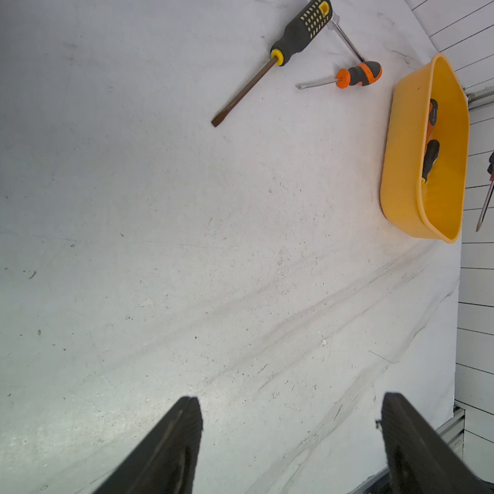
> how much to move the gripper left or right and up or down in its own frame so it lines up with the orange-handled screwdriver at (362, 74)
You'd move 100 mm right and 112 mm up.
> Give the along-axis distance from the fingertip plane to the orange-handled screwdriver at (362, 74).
Roughly 335 mm ahead of the tips.
